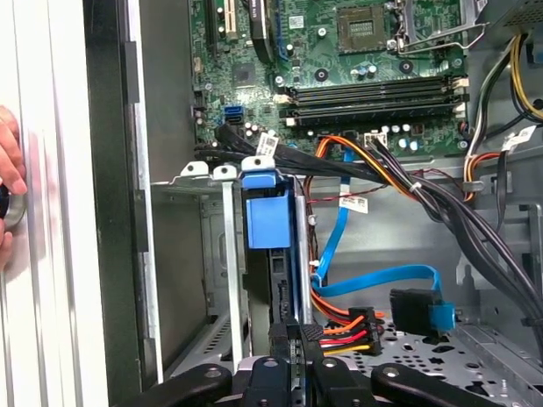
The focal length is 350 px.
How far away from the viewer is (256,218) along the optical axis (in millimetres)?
182

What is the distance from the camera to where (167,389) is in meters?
0.10

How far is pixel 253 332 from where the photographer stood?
187mm

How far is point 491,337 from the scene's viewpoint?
0.889 ft

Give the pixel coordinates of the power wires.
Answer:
(344, 329)

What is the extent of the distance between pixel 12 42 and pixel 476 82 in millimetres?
474

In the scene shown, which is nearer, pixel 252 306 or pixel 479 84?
pixel 252 306

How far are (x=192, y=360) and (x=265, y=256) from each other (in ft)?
0.31

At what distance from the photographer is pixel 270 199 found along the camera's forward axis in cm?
18.1

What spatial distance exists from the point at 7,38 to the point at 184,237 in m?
0.31

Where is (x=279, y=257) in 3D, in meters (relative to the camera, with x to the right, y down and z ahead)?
(0.004, 0.029, 0.185)

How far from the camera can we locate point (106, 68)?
174 millimetres

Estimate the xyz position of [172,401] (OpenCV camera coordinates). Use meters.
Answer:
(-0.027, 0.053, 0.092)

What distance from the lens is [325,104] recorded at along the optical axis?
0.31m

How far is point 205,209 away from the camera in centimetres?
34.0

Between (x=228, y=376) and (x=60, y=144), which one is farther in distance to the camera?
(x=60, y=144)

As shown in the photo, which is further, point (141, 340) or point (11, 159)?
point (11, 159)

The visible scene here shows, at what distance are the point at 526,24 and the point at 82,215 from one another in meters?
0.44
